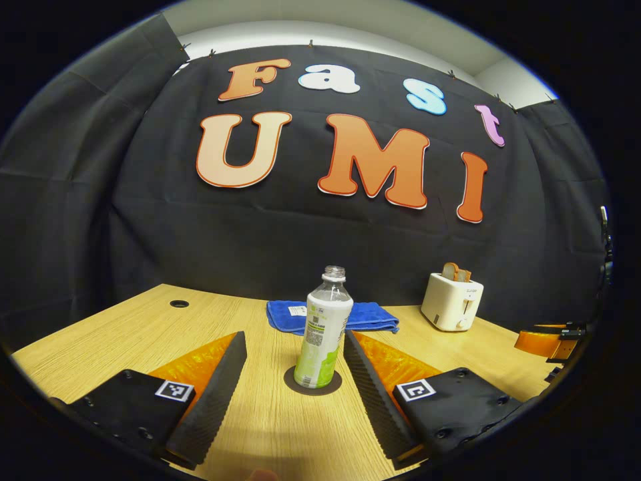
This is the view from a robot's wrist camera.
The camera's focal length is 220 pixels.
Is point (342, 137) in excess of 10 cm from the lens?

yes

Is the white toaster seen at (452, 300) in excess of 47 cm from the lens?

no

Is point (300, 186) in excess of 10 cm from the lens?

yes

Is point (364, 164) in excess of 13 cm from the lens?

yes

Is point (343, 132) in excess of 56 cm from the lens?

no

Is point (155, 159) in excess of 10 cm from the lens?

yes

